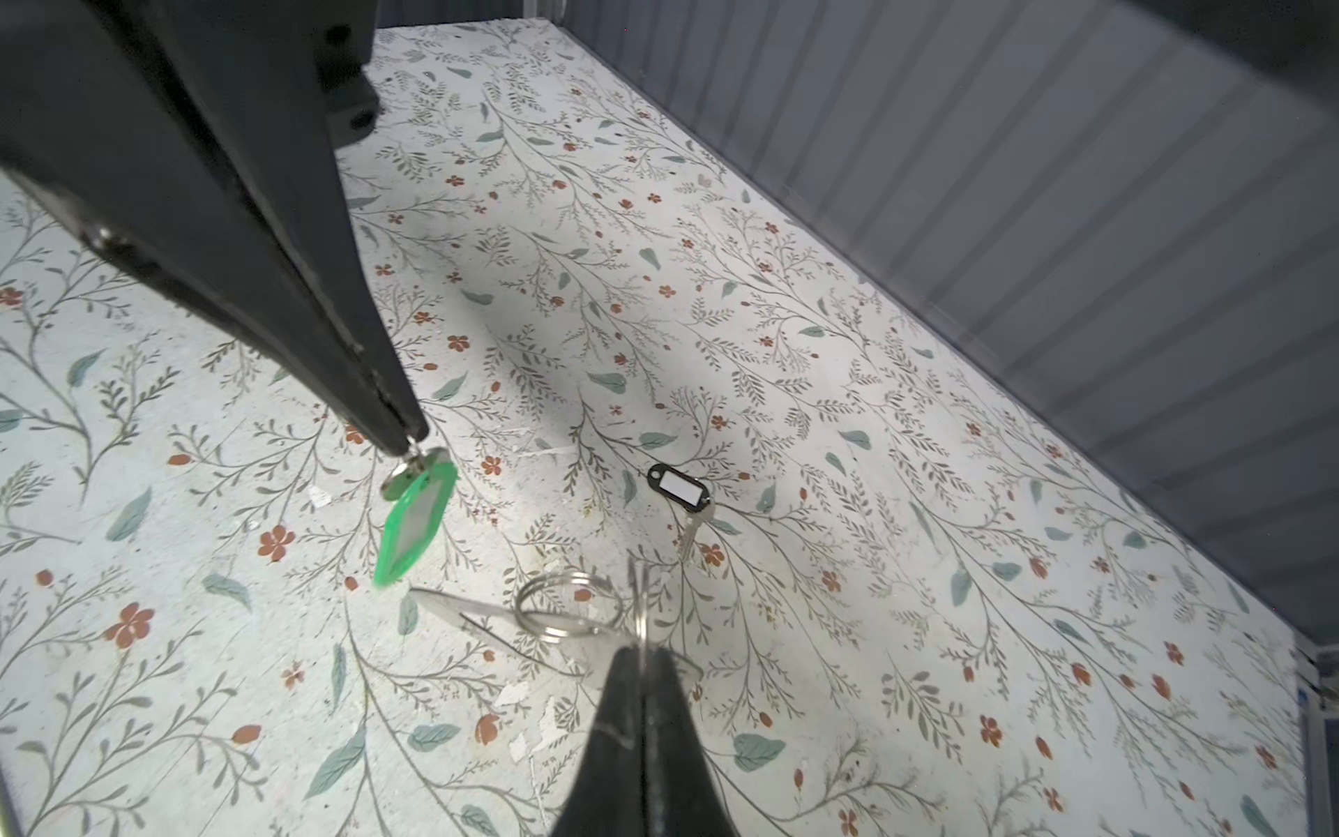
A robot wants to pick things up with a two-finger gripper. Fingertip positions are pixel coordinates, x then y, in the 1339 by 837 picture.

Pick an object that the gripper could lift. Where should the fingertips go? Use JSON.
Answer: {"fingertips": [[552, 668], [552, 557]]}

